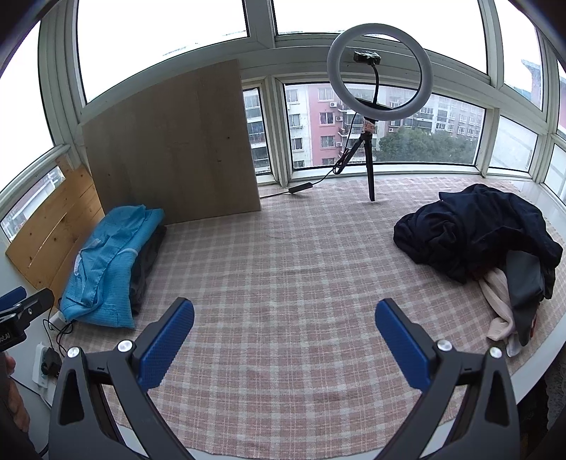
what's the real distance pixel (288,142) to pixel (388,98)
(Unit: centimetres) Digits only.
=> 37
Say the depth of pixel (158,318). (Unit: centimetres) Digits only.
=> 37
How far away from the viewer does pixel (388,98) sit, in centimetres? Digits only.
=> 55
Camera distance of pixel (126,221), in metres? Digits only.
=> 0.47
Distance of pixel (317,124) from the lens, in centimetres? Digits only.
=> 62
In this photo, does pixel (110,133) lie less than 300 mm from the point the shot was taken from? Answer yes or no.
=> no
